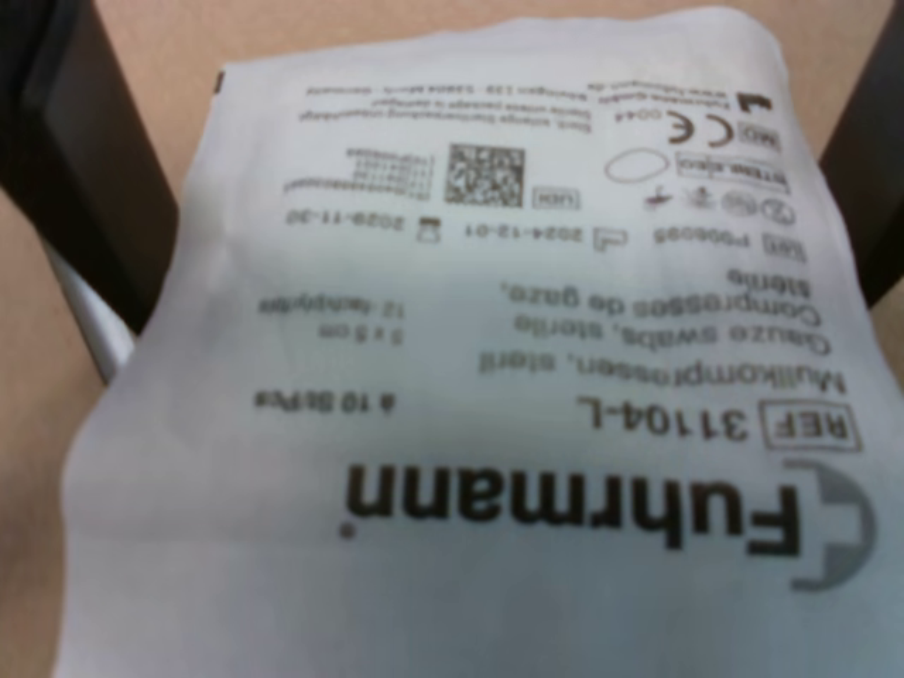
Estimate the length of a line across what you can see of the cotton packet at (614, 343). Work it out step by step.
Actual span: about 6.8 cm
Opposite edges: (139, 343), (875, 343)
Span in pixels = 875 - 139 = 736 px
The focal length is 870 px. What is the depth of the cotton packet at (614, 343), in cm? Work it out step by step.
Depth = focal length * actual span / span in pixels = 870 * 6.8 / 736 = 8.0 cm
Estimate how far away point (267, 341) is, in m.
0.08
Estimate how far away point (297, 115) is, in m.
0.10
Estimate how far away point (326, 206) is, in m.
0.09
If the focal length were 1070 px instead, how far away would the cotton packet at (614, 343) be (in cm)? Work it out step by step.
Depth = focal length * actual span / span in pixels = 1070 * 6.8 / 736 = 9.9 cm
